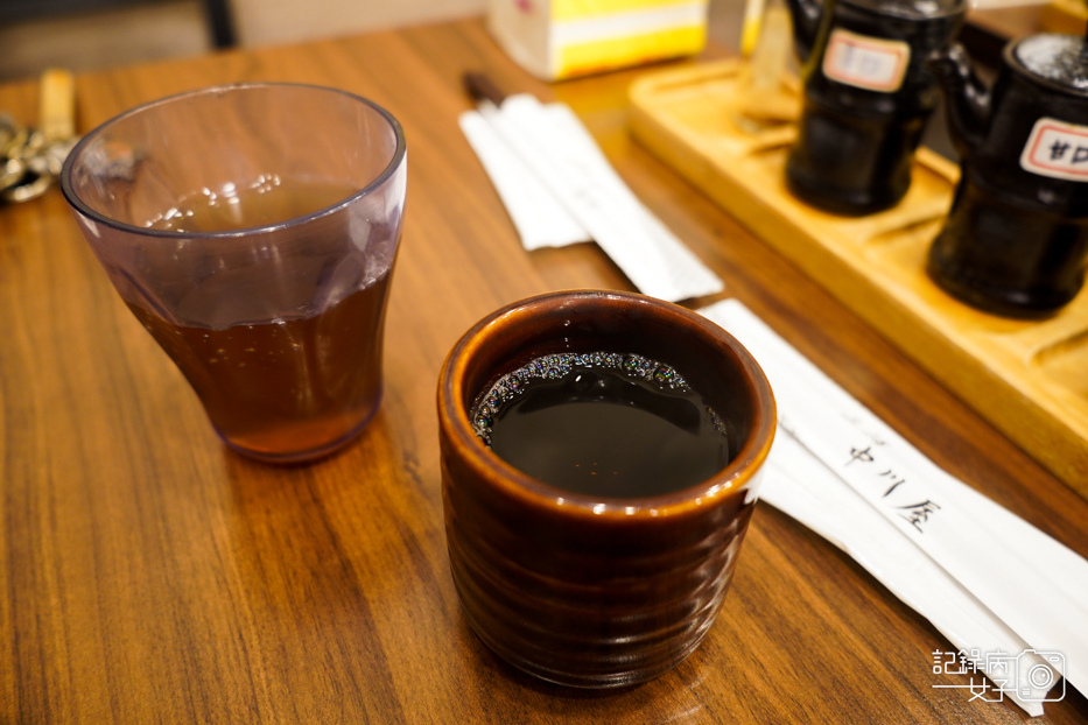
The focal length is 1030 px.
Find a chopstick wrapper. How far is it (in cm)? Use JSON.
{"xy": [922, 530], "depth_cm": 27.3}
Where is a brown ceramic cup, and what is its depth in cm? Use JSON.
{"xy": [585, 543], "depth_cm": 20.2}
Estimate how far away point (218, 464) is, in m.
0.29
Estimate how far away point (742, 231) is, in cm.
40.5
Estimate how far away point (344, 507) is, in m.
0.28
